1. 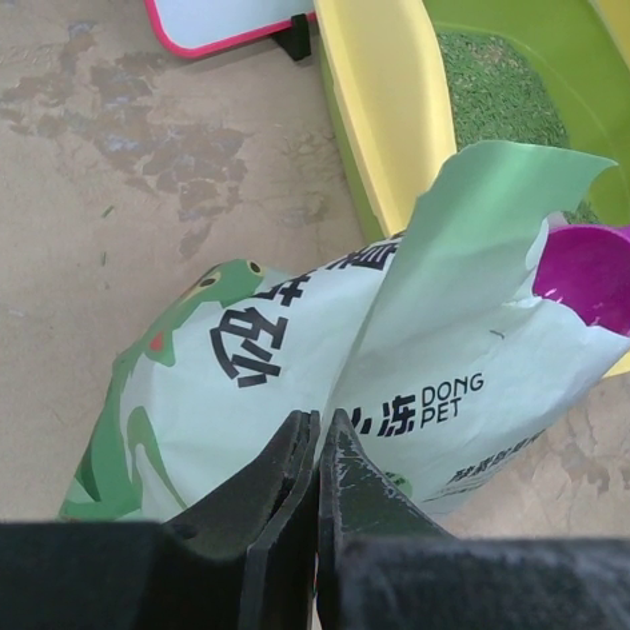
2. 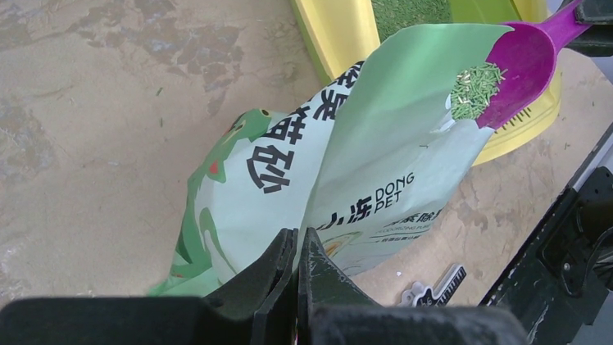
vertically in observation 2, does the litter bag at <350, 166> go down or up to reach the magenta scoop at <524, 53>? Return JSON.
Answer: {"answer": "up"}
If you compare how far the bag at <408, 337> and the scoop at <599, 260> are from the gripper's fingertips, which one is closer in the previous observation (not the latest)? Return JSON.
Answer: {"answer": "bag"}
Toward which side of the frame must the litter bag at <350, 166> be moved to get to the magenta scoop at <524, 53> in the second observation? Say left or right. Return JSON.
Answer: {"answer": "right"}
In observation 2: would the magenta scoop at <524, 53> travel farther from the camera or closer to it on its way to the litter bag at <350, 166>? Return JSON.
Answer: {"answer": "closer"}
